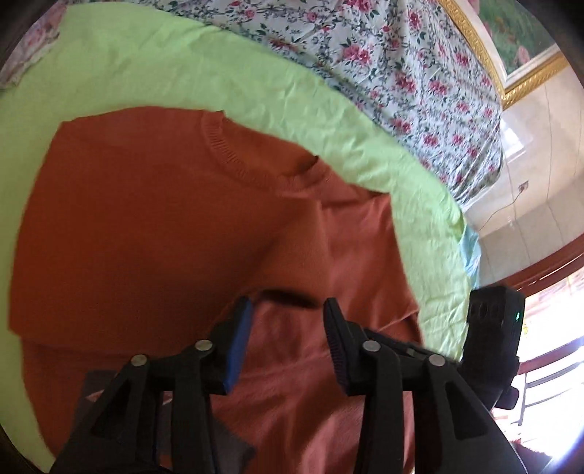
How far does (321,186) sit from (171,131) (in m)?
0.18

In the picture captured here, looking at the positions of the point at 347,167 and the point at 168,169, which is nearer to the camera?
the point at 168,169

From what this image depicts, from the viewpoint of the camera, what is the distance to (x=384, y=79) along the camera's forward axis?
27.3cm

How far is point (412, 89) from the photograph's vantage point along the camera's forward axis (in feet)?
0.95

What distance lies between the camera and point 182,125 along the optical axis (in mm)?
192

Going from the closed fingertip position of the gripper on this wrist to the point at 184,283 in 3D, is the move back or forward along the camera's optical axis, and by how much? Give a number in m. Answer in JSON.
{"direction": "forward", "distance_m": 0.025}

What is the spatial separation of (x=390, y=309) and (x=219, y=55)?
414 millimetres

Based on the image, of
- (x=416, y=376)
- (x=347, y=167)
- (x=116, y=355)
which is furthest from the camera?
(x=347, y=167)

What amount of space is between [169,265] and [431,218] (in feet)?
1.97

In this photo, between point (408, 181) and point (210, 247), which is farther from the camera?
point (408, 181)

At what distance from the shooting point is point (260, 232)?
204 mm

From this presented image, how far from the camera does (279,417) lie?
13.7cm

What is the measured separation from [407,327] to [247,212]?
26.6 centimetres

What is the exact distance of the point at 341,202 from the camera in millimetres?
284

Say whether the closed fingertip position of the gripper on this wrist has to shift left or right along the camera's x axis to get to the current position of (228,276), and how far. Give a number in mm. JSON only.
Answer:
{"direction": "left", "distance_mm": 47}

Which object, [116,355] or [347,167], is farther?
[347,167]

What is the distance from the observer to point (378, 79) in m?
0.28

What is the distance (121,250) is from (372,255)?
0.28 metres

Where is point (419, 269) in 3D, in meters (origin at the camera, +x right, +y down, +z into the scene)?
(0.251, 0.046, 0.375)

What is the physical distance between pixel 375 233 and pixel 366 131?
19.5cm

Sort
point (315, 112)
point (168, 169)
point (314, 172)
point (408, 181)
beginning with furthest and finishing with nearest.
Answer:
point (408, 181), point (315, 112), point (314, 172), point (168, 169)

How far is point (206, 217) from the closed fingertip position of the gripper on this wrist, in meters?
0.10

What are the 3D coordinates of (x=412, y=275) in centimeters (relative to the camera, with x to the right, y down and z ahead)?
(21.7, 5.4, 34.8)

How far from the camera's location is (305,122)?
30.0cm

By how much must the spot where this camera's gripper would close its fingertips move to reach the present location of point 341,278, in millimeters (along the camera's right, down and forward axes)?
(62, 3, 121)

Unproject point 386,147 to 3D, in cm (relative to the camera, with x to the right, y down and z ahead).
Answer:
(19.6, -19.2, 38.8)

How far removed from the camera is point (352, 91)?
1.030 ft
